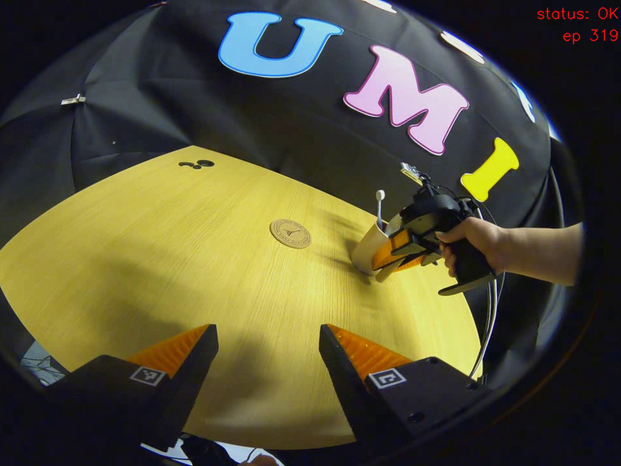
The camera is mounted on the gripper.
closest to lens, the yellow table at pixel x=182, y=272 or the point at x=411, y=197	The yellow table at pixel x=182, y=272.
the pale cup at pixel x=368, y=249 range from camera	41.0 cm.
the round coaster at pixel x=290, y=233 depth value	42.4 cm.
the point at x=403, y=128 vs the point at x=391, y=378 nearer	The point at x=391, y=378.
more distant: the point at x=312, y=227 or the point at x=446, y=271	The point at x=446, y=271.
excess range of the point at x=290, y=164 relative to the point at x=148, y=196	33.1 cm.
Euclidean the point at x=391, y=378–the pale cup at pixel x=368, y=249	35.2 cm.
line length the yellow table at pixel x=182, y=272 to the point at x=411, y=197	71.1 cm.
